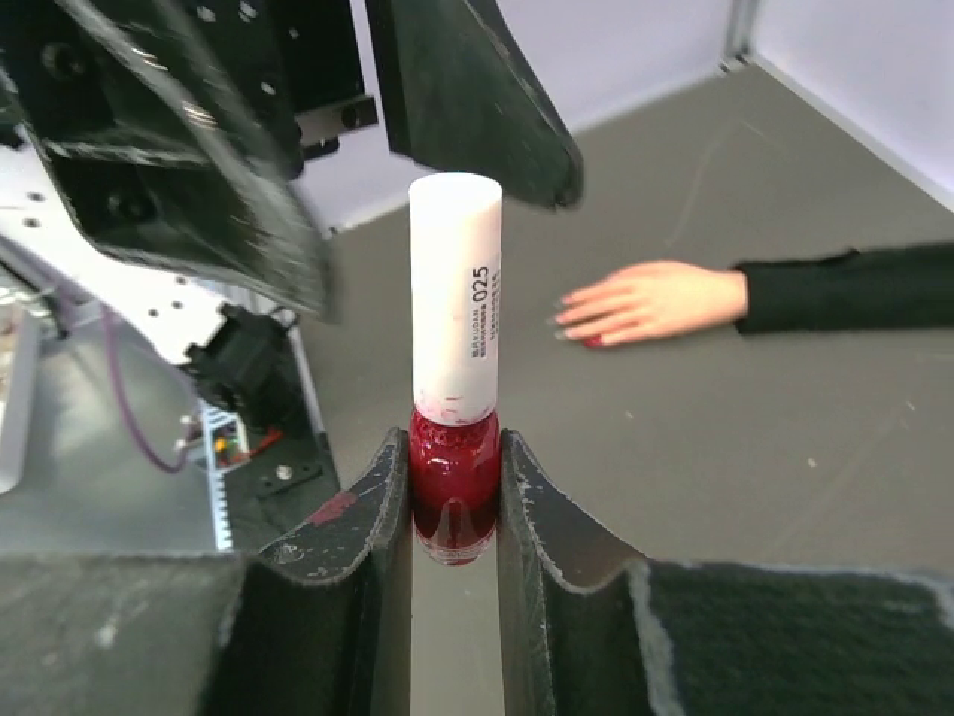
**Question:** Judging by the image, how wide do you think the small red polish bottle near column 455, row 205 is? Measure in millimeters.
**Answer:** 16 mm

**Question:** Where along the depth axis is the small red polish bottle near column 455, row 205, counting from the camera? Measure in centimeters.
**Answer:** Around 8.9 cm.

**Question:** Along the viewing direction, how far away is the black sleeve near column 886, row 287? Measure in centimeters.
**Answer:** That's 53.6 cm.

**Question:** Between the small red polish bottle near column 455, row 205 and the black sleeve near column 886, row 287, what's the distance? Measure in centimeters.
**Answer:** About 59.1 cm.

